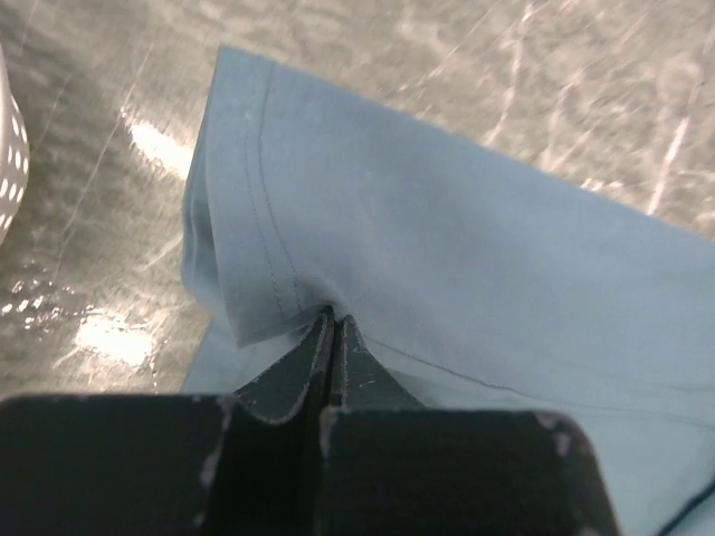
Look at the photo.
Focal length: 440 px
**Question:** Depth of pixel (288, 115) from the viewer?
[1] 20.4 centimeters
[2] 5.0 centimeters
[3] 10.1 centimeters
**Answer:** [1]

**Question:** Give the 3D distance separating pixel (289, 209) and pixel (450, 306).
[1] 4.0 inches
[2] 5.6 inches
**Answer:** [1]

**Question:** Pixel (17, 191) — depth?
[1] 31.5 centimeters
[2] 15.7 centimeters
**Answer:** [2]

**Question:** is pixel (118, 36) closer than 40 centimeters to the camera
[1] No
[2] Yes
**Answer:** [2]

